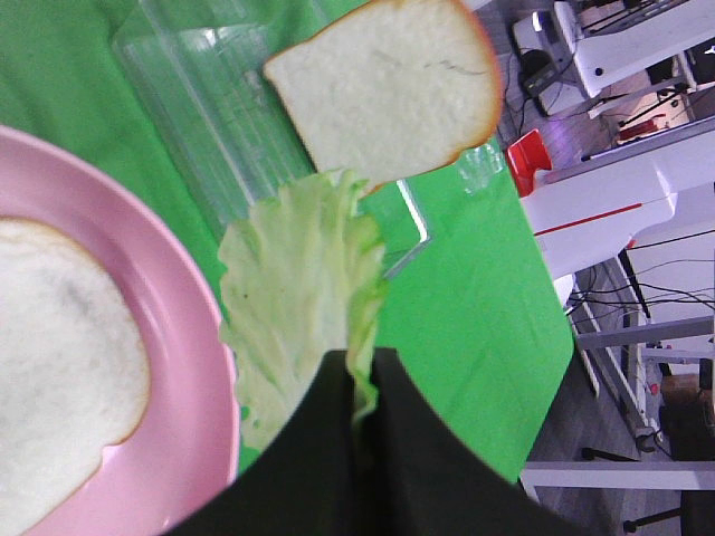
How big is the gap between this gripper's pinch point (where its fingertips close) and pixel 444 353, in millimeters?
326

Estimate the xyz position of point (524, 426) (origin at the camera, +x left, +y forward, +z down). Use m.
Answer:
(-0.154, 0.506, 0.167)

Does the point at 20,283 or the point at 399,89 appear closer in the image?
the point at 20,283

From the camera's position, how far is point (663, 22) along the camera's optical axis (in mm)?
2250

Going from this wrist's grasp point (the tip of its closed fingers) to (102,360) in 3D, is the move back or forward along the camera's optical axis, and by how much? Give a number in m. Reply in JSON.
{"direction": "forward", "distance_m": 0.086}

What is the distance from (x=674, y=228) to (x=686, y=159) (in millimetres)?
1847

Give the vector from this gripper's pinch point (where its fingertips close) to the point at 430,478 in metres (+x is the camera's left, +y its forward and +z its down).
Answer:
(-0.010, -0.049, -0.001)

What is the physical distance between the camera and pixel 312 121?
35.5 centimetres

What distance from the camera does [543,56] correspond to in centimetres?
288.2

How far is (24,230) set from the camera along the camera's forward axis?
0.656ft

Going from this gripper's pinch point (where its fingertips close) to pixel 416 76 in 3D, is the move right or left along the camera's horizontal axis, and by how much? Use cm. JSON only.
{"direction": "right", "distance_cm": 3.5}

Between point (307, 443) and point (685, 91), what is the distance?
3.449 metres

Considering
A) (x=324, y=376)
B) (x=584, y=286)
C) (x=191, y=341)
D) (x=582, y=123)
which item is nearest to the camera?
(x=324, y=376)

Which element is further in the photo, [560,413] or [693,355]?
[693,355]

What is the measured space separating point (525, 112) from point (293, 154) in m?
2.727

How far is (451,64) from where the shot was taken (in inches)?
12.06

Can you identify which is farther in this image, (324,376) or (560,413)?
(560,413)

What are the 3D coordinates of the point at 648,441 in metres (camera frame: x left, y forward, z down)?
(-1.451, 2.755, 0.981)

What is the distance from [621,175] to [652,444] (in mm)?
1878

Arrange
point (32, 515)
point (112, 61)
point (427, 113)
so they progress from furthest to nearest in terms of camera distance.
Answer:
point (427, 113)
point (112, 61)
point (32, 515)

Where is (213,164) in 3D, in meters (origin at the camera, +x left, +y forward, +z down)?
(0.077, 0.301, -0.043)

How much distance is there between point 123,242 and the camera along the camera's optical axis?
0.233 meters

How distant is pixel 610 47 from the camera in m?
2.380

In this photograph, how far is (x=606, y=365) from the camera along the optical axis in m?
2.709

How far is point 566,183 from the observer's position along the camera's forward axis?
1566 millimetres

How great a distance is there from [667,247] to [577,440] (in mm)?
1339

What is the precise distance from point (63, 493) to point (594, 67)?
2.661 meters
